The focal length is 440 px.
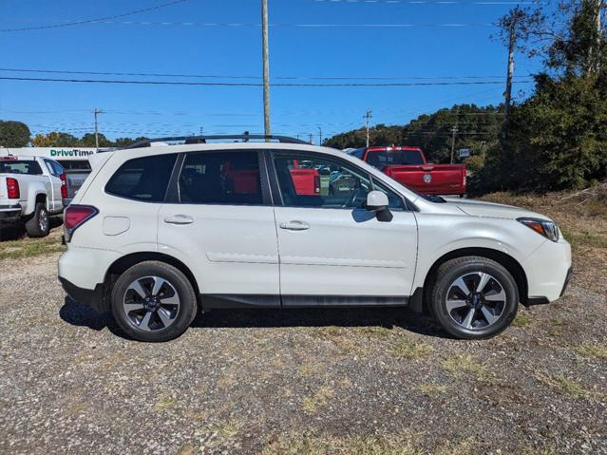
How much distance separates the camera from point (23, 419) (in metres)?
2.83

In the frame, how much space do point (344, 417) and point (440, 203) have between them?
6.66 ft

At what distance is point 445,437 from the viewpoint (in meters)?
2.63

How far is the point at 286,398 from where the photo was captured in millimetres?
3059

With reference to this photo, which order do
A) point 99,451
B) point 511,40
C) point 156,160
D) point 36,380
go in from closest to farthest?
point 99,451 → point 36,380 → point 156,160 → point 511,40

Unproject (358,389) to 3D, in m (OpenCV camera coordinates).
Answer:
(0.39, 1.16, 3.15)

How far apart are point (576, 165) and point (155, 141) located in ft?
41.6

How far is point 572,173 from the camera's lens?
12.8m

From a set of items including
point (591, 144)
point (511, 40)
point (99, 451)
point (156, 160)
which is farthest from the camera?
point (511, 40)

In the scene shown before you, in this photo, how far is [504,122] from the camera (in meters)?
17.3

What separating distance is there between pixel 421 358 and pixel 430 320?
2.90 ft

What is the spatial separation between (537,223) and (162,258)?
10.7 feet

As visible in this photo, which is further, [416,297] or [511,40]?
[511,40]

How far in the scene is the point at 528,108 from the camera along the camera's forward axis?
13.7 meters

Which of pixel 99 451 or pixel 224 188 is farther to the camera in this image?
pixel 224 188

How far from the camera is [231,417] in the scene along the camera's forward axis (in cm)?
284

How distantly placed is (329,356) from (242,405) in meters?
0.93

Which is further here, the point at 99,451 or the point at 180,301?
the point at 180,301

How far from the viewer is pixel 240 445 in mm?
2566

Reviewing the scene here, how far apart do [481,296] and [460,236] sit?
57 cm

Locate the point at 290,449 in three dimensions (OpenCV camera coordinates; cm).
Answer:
(-8, 127, 253)

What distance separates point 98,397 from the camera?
10.1 feet

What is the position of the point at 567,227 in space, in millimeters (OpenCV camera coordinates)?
(5740, 0, 9625)
